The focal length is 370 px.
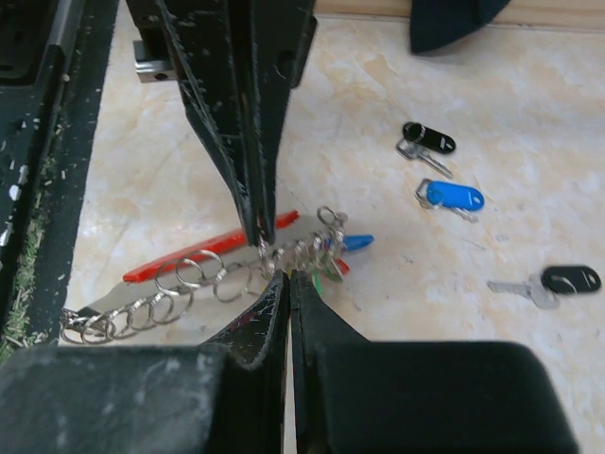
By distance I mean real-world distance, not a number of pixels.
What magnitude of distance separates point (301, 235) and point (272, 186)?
0.12 meters

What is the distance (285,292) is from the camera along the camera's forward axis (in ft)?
0.39

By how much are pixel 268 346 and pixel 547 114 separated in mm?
390

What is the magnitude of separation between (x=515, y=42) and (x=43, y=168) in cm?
46.8

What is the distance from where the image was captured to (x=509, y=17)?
1.279 ft

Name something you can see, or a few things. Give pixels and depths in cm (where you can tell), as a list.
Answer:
- keyring (425, 194)
- blue key (357, 242): 26.3 cm

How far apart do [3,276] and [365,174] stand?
262 millimetres

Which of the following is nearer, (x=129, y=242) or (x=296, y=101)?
(x=129, y=242)

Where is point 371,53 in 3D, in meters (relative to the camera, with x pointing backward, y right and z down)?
(-0.358, 0.067, -0.171)

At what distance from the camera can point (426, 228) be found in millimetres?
283

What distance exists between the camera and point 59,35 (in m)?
0.32

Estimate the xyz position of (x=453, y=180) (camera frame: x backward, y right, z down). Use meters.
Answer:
(-0.305, 0.124, -0.041)

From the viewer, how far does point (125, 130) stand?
0.29 metres

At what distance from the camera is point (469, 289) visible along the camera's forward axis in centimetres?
26.5

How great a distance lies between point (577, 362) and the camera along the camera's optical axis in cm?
25.2

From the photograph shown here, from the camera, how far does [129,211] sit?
26.2cm

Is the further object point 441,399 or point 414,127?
point 414,127
